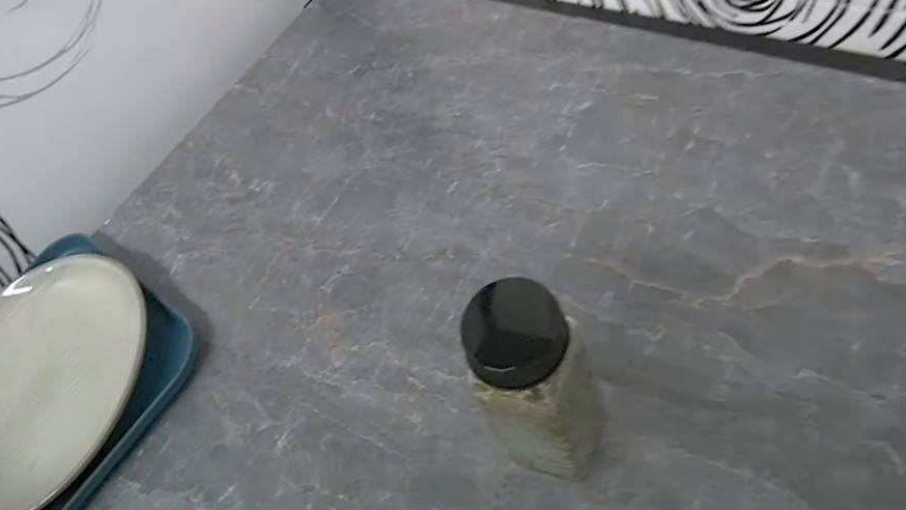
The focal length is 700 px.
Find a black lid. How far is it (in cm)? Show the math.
Pixel: (510, 327)
Edge pixels: (496, 281), (531, 385)
Size in pixels = √((531 − 496)² + (385 − 281)²) = 110 px
Real size ≈ 4.2 cm
Distance from the camera = focal length × real size / size in pixels = 700 × 4.2 / 110 = 26.7 cm
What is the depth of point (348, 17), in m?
0.638
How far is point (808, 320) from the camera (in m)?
0.340
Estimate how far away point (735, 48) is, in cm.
45.2
